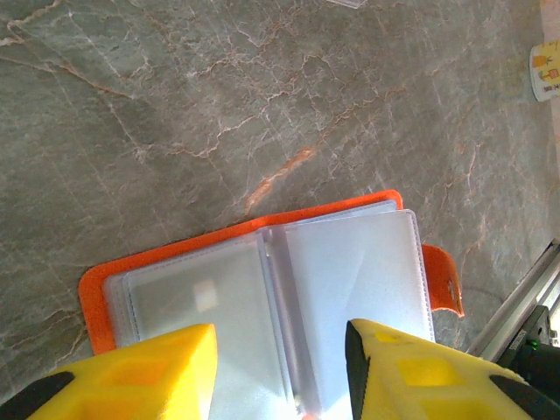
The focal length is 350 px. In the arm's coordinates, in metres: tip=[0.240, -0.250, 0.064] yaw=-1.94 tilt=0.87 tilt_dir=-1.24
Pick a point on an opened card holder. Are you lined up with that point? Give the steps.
Opened card holder: at (96, 293)
Going straight down, the gripper lands at: (202, 312)
Gap right in the picture ~ -0.034 m
Gap up in the picture ~ 0.009 m
Picture right, in the arm's axes = (cos(yaw), sin(yaw)) = (cos(-1.94), sin(-1.94)) = (-0.361, -0.933)
Picture up, in the arm's axes = (-sin(yaw), cos(yaw)) = (0.933, -0.361)
Move = gap right * picture right + gap up * picture up = -0.034 * (-0.361, -0.933) + 0.009 * (0.933, -0.361) = (0.021, 0.028) m
New position = tip + move = (0.240, -0.250) + (0.021, 0.028) = (0.261, -0.222) m
Length of the move = sqrt(0.021**2 + 0.028**2) = 0.035 m
Lined up (within 0.02 m)? 0.035 >= 0.02, so no
